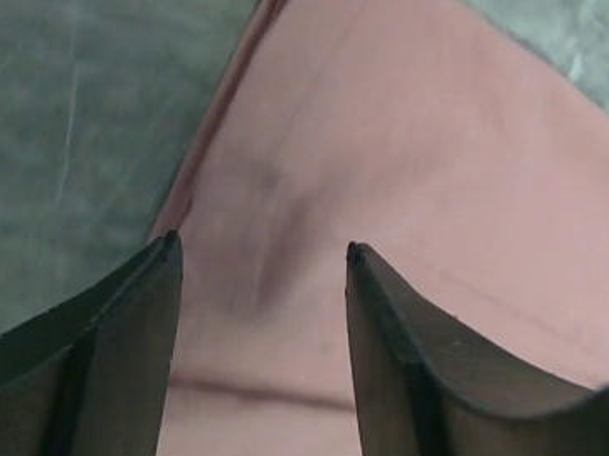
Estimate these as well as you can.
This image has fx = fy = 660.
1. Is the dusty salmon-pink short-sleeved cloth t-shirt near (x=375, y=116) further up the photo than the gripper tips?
yes
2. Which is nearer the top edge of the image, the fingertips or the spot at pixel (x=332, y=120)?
the spot at pixel (x=332, y=120)
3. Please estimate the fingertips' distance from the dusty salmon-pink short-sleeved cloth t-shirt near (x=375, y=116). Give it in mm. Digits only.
69
